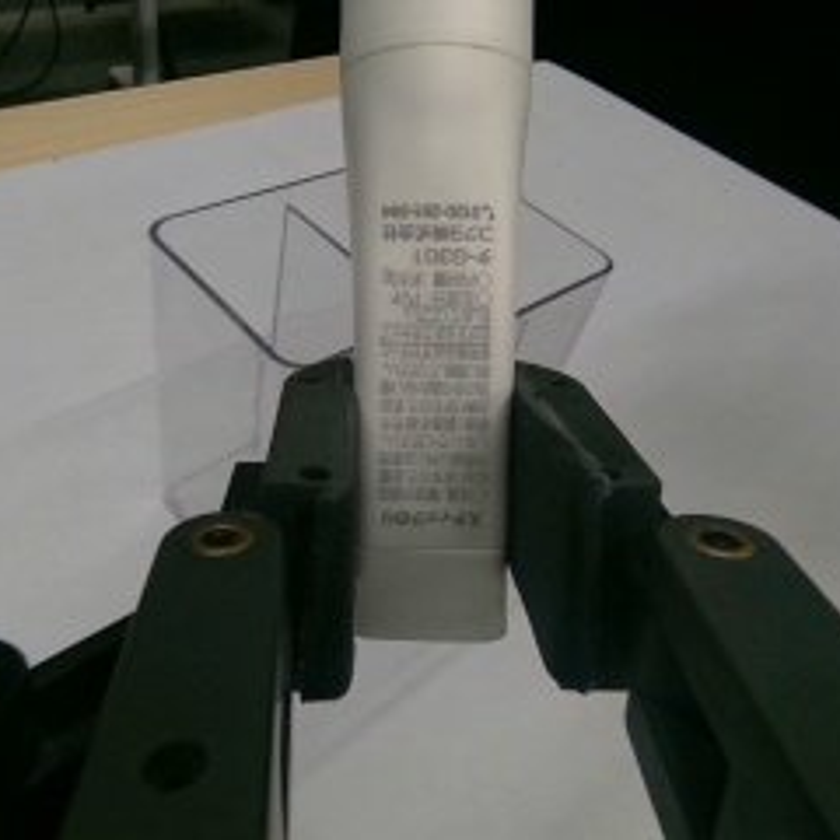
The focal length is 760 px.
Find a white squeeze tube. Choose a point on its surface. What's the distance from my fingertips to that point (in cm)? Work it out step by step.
Where the fingertips would meet: pixel (439, 471), depth ≈ 11.4 cm
White squeeze tube: pixel (439, 54), depth ≈ 9.2 cm
Ahead = object depth - fingertip depth = 9.2 - 11.4 = -2.2 cm
Right of the fingertips ≈ -0.2 cm
Down from the fingertips ≈ -5.2 cm
Total distance = √(ahead² + right² + down²) = √((-2.2)² + (-0.2)² + (-5.2)²) = 5.6 cm
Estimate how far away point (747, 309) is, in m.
0.39
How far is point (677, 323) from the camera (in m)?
0.37
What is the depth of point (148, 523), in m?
0.24
